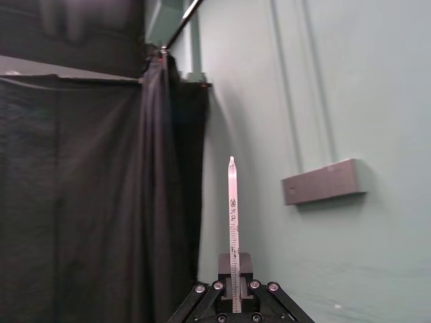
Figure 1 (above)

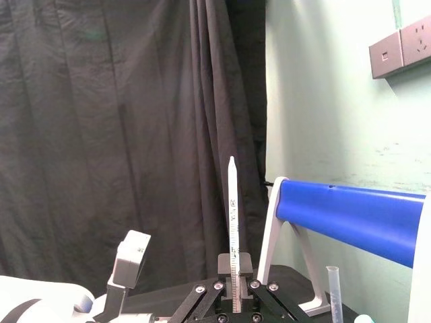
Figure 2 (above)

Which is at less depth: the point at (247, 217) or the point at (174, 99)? point at (247, 217)
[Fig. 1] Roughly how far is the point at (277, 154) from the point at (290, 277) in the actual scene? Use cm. 42
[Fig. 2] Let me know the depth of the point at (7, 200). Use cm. 111
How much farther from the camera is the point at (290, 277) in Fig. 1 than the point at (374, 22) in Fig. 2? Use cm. 17
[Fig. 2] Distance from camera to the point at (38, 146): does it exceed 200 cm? no
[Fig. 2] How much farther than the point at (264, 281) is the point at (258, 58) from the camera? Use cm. 67
